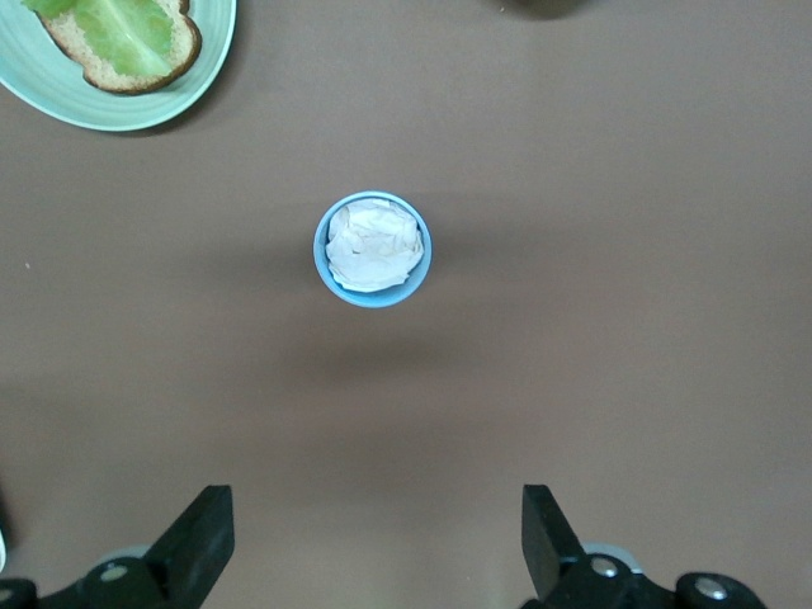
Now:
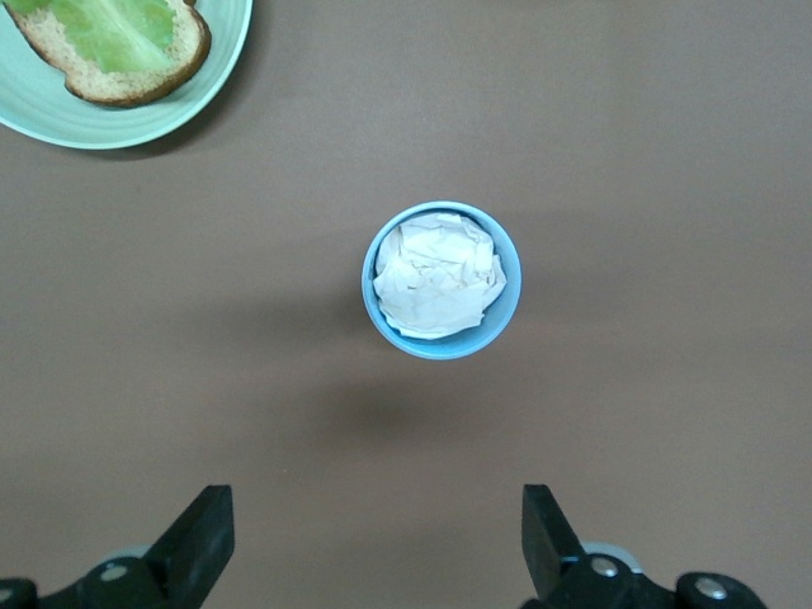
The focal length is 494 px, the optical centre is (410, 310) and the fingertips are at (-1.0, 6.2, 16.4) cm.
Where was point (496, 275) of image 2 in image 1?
[418, 246]
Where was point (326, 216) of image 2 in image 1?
[295, 190]
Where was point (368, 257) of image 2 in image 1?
[319, 228]
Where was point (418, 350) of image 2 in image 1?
[355, 300]
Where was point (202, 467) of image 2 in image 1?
[194, 386]
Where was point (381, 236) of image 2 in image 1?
[331, 213]
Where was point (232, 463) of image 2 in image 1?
[219, 384]
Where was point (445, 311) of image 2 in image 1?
[380, 271]
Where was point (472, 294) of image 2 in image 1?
[400, 260]
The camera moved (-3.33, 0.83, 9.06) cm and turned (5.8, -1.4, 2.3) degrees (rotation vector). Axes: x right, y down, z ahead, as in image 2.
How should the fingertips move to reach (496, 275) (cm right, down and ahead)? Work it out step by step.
Match in image 1: (418, 246)
Lens distortion: small
Corrected for the turn = (418, 246) rotated by (-5.8, 1.4, -2.3) degrees = (428, 296)
Shift in x = 428 - 496 = -68 px
Pixels from centre = 428 - 410 = 18 px
Depth = (focal length * move right - pixels from centre * move ahead) / shift = (494 * (-3.33) - 18 * 9.06) / (-68) = (-1645.02 - 163.08) / (-68) = -1808.1 / (-68) = 26.6 cm
Right of the camera = (x - centre x) * depth / focal length = (496 - 410) * 26.6 / 494 = 4.6 cm
Down from the camera = (y - centre y) * depth / focal length = (275 - 310) * 26.6 / 494 = -1.9 cm
From the fingertips = (right, down, depth) - fingertips = (4.6, -1.9, 26.6) - (-1.0, 6.2, 16.4) = (5.6, -8.1, 10.2) cm
Would the fingertips close on that exact spot? no
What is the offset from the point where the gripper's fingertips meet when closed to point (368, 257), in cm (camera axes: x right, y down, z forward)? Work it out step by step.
Match in image 1: (319, 228)
Lens distortion: small
Corrected for the turn = (319, 228) rotated by (-5.8, 1.4, -2.3) degrees = (330, 282)
Shift in x = 330 - 368 = -38 px
Pixels from centre = 330 - 410 = -80 px
Depth = (focal length * move right - pixels from centre * move ahead) / shift = (494 * (-3.33) - (-80) * 9.06) / (-38) = (-1645.02 - (-724.8)) / (-38) = -920.22 / (-38) = 24.2 cm
Right of the camera = (x - centre x) * depth / focal length = (368 - 410) * 24.2 / 494 = -2.1 cm
Down from the camera = (y - centre y) * depth / focal length = (257 - 310) * 24.2 / 494 = -2.6 cm
From the fingertips = (right, down, depth) - fingertips = (-2.1, -2.6, 24.2) - (-1.0, 6.2, 16.4) = (-1.1, -8.8, 7.8) cm
Would the fingertips close on that exact spot? no
